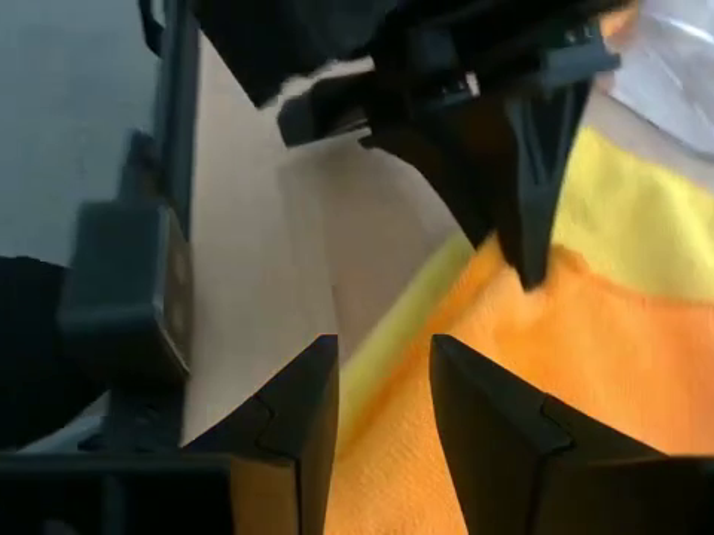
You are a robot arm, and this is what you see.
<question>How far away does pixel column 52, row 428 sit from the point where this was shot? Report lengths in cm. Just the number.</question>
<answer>15.4</answer>
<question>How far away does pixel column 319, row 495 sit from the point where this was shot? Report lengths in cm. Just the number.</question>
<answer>7.6</answer>
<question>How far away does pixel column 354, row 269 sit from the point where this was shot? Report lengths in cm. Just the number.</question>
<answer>20.7</answer>
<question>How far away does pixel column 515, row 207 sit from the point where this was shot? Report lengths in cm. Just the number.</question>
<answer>16.3</answer>
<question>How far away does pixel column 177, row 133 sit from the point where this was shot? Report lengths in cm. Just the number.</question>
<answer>23.3</answer>
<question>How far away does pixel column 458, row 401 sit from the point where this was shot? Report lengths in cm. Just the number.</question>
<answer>8.8</answer>
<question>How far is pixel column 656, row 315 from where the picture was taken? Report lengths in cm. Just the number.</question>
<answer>20.2</answer>
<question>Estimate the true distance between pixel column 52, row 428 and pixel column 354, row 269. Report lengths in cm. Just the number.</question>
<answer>12.2</answer>
